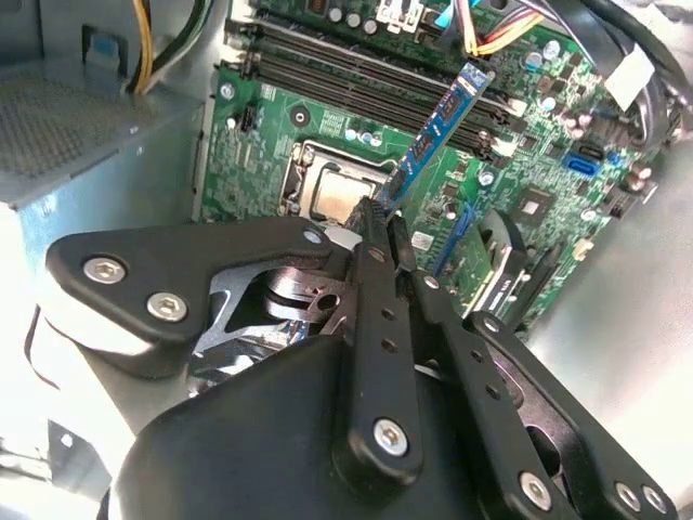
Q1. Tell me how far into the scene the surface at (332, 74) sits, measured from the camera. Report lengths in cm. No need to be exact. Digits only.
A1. 23

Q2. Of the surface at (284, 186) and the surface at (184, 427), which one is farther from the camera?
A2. surface at (284, 186)

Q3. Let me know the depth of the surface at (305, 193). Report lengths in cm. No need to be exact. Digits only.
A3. 27

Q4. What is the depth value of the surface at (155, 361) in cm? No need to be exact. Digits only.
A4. 7

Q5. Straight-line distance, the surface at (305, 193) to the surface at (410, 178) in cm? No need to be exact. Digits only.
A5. 11

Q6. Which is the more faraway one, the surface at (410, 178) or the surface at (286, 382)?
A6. surface at (410, 178)

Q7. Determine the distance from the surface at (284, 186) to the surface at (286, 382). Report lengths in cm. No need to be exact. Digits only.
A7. 20

